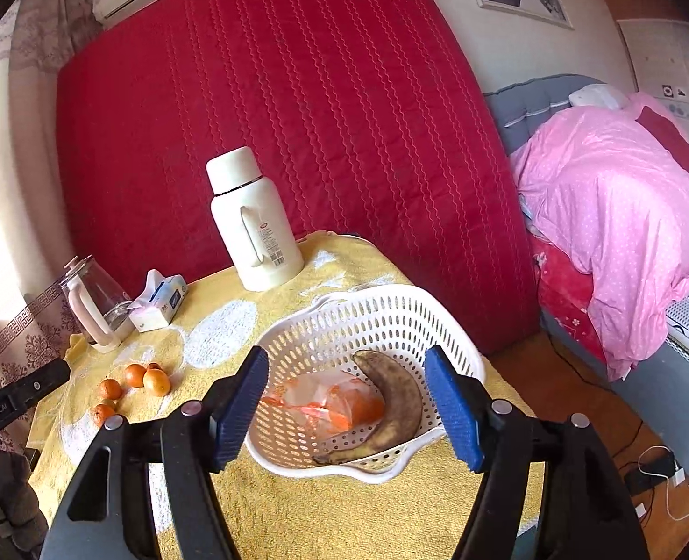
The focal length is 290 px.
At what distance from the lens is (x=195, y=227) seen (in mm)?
851

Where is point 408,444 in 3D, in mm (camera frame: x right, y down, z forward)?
(34, 89, 134)

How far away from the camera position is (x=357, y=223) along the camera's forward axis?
909mm

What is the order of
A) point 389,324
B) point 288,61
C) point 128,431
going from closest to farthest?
point 128,431, point 389,324, point 288,61

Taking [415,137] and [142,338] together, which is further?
[415,137]

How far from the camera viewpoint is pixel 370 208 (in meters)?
0.90

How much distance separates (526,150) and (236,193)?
1.26 metres

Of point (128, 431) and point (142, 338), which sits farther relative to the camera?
point (142, 338)

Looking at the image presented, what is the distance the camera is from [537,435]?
0.06 meters

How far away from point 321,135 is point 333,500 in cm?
92.8

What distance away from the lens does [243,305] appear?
45.6 centimetres

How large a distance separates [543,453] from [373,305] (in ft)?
0.72

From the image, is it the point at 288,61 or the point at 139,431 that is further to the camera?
the point at 288,61

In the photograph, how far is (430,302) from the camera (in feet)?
0.78

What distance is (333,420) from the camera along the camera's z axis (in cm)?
17.7

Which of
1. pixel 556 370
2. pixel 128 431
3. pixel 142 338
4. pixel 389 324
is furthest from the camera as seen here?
pixel 556 370

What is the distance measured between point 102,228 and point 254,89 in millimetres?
770

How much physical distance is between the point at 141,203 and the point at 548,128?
1.74m

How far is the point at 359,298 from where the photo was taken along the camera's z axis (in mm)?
274

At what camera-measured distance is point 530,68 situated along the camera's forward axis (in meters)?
1.04

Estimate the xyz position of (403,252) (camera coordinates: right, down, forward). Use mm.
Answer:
(196, -92, 935)

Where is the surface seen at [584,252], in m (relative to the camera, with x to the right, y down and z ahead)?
(0.807, -0.090, 0.715)

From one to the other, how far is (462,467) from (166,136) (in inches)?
44.24
